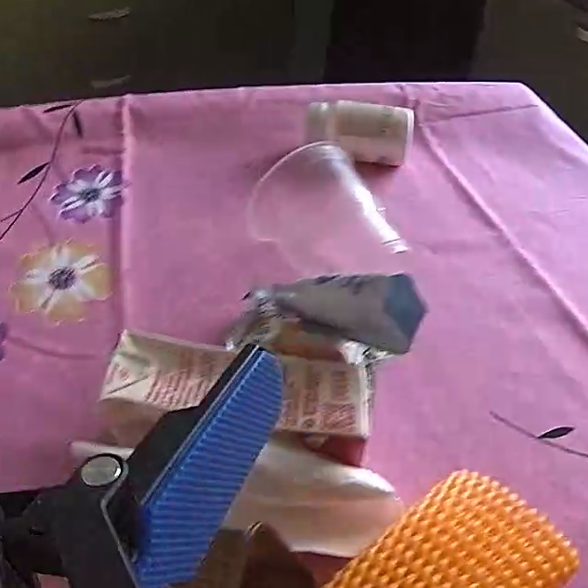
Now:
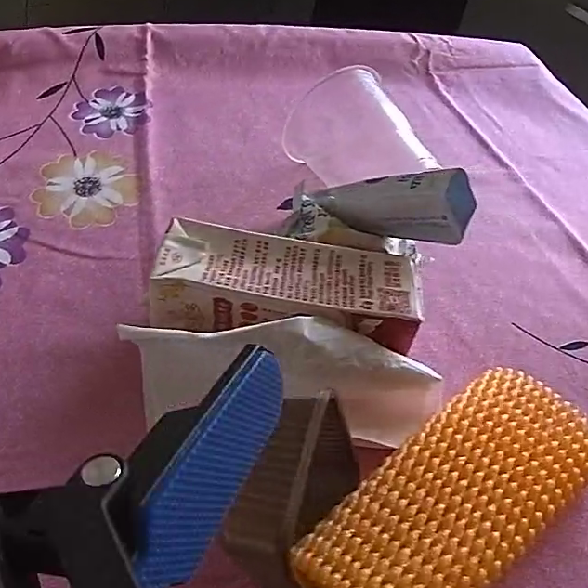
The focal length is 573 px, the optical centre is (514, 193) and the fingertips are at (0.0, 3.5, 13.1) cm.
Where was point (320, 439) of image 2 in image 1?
[250, 568]
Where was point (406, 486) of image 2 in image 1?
out of view
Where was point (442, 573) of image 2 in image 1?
out of view
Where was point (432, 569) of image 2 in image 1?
out of view
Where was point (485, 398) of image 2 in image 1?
[441, 510]
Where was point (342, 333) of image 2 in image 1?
[287, 451]
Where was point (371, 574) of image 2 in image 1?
out of view
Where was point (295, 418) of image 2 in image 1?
[224, 550]
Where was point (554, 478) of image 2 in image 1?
out of view
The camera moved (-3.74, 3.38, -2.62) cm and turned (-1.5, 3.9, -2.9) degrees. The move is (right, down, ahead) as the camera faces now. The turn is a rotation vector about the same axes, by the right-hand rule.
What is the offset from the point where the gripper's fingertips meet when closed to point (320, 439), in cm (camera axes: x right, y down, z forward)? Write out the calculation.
In image 1: (250, 568)
Lens distortion: too large to triangulate
Depth by eye: about 16.2 cm
Right of the camera: about -6.1 cm
Down from the camera: about 7.8 cm
Offset = (right, down, depth) - fingertips = (-6.1, 7.8, 16.2) - (0.0, 3.5, 13.1) = (-6.1, 4.3, 3.1) cm
If I closed now, would that point be between the fingertips? no
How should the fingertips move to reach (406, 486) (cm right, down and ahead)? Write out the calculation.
In image 1: out of view, so can't triangulate
Depth by eye: about 18.5 cm
Right of the camera: about -3.9 cm
Down from the camera: about 10.6 cm
Offset = (right, down, depth) - fingertips = (-3.9, 10.6, 18.5) - (0.0, 3.5, 13.1) = (-3.9, 7.1, 5.4) cm
If I closed now, would that point be between the fingertips? no
